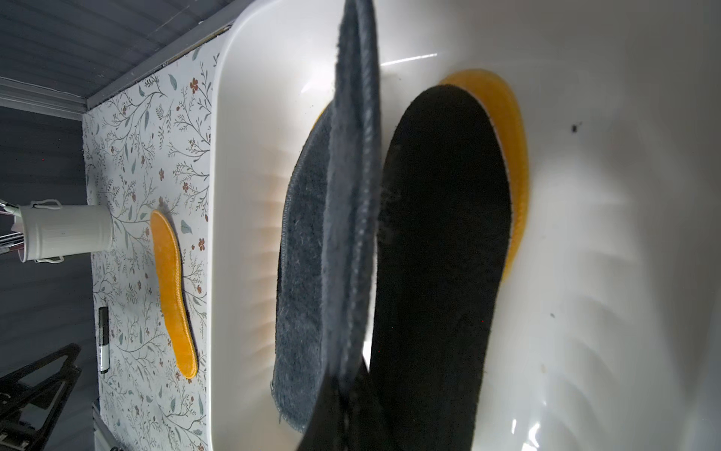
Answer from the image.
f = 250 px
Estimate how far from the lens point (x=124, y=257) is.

49.2 centimeters.

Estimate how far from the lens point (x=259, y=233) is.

22.3 centimeters.

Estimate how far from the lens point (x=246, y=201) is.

21.0 centimeters.

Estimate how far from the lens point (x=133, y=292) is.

47.7 centimeters.

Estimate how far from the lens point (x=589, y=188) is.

12.3 centimeters.

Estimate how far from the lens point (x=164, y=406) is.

43.1 centimeters.

